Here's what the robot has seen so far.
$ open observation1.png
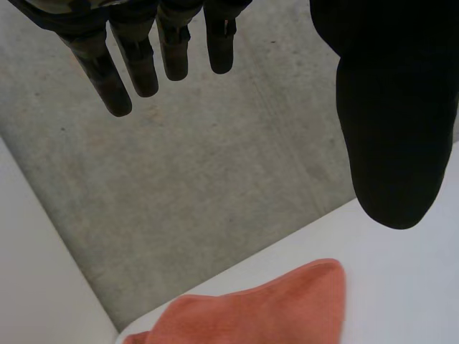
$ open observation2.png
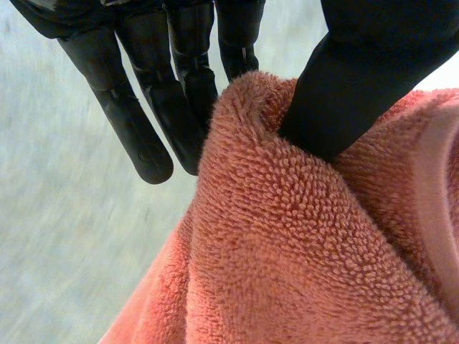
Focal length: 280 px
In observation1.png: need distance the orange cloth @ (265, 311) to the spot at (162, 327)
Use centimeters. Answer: 16.1 cm
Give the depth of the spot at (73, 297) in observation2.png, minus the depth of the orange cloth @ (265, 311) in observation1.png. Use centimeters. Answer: 9.8 cm
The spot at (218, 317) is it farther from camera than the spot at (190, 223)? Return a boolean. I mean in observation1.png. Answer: False
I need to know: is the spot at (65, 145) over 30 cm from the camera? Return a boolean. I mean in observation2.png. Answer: True
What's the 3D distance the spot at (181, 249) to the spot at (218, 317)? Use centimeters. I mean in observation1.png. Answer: 25.8 cm
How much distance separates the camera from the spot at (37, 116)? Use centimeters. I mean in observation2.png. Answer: 47.8 cm
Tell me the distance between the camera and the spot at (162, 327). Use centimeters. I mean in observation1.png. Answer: 42.8 cm
